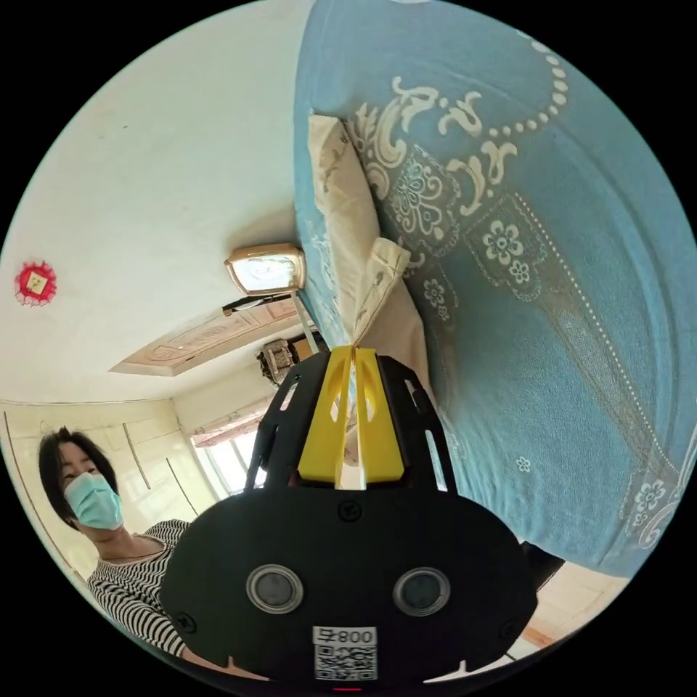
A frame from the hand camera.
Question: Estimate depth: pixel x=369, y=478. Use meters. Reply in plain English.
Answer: Measured from the camera, pixel x=369, y=478 is 0.06 meters away.

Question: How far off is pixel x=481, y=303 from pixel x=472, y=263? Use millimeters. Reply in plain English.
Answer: The distance separating pixel x=472, y=263 and pixel x=481, y=303 is roughly 37 millimeters.

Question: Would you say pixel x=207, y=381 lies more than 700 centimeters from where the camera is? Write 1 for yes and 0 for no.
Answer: 0

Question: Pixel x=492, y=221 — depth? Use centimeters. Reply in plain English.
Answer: Along the camera's viewing axis, pixel x=492, y=221 is 11 centimeters out.

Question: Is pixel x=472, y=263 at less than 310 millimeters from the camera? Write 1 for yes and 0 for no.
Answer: 1

